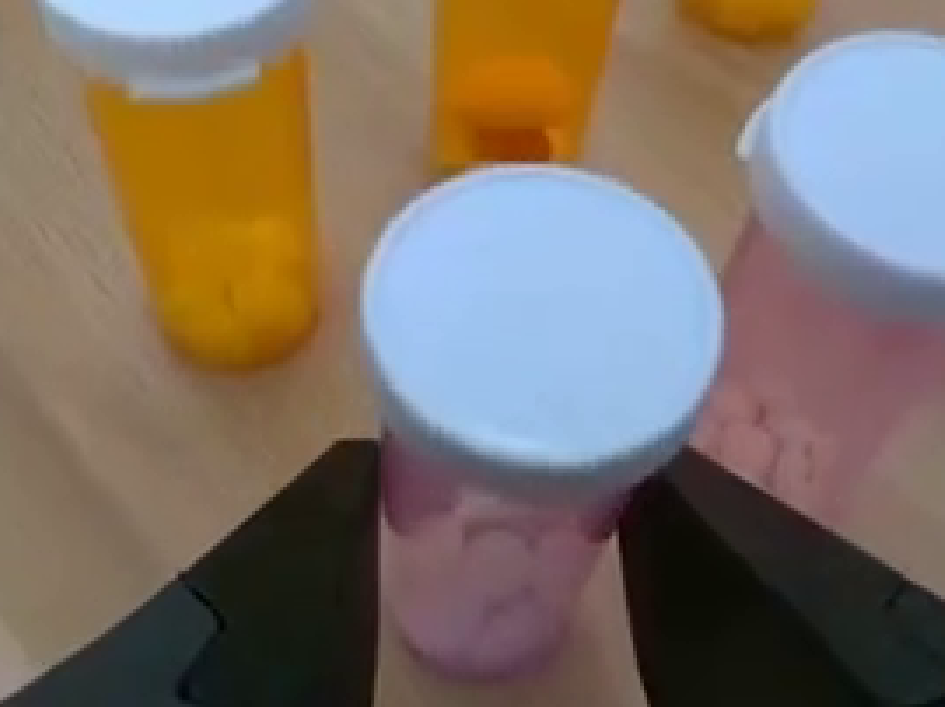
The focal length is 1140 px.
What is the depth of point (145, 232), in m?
0.128
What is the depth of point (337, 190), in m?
0.165
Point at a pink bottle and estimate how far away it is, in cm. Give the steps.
Position in the image: (537, 460)
Edges: (387, 430), (698, 405)
Span in the image = sqrt((698 - 387)**2 + (430 - 405)**2) = 312 px
True span ~ 2.3 cm
Distance = focal length * true span / span in the image = 1140 * 2.3 / 312 = 8.4 cm
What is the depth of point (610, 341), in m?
0.085
